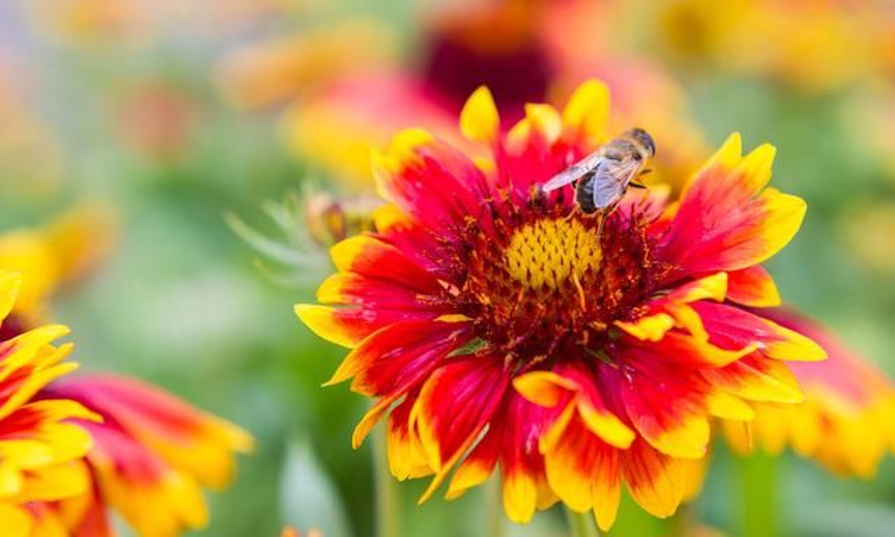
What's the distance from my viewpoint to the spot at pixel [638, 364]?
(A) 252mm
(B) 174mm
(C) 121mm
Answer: (A)
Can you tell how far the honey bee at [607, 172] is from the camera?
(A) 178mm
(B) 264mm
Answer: (B)
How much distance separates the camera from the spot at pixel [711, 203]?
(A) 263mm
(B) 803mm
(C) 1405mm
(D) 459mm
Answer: (A)
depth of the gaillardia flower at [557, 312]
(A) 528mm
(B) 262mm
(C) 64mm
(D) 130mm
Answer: (B)
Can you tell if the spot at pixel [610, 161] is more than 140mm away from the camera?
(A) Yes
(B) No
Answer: (A)
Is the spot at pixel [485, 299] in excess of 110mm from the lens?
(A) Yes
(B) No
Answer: (A)
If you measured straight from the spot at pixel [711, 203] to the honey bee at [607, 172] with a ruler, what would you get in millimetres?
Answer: 14mm.
